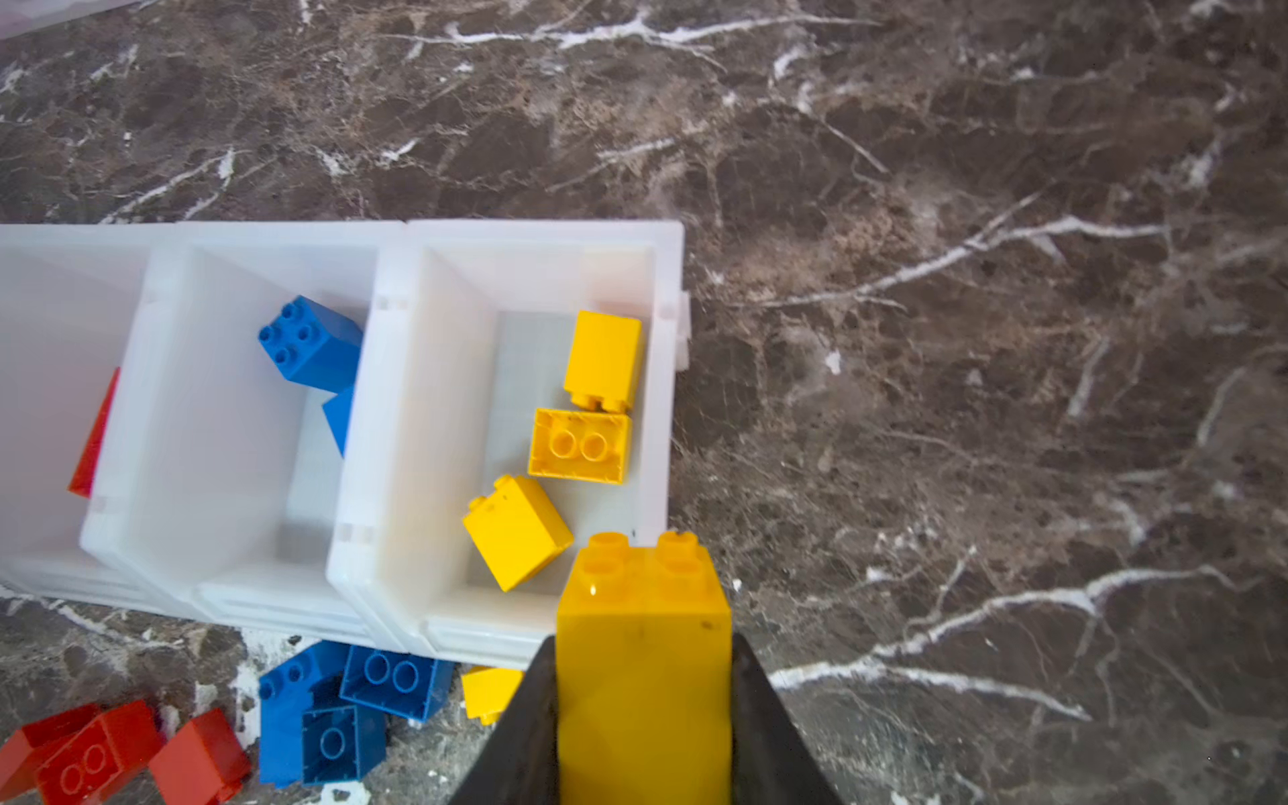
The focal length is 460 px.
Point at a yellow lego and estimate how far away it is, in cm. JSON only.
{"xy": [646, 624], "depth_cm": 7.5}
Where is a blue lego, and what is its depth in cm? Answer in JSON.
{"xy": [310, 339], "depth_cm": 23.2}
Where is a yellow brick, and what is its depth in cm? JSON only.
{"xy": [579, 443], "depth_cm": 22.9}
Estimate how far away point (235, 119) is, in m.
0.33
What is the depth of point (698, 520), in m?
0.24
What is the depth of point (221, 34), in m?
0.34
